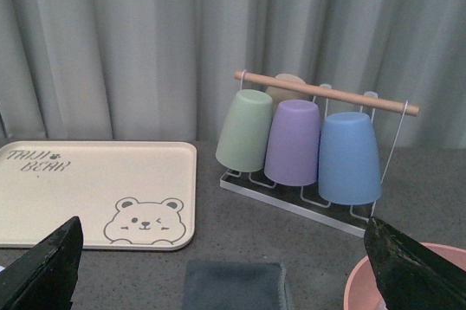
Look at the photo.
Align with the grey cloth at [237, 304]: left or right?
Answer: right
How far should the end effector advance along its axis to be level with the grey cloth at [237, 304] in centimeters? Digits only.
Answer: 16.4
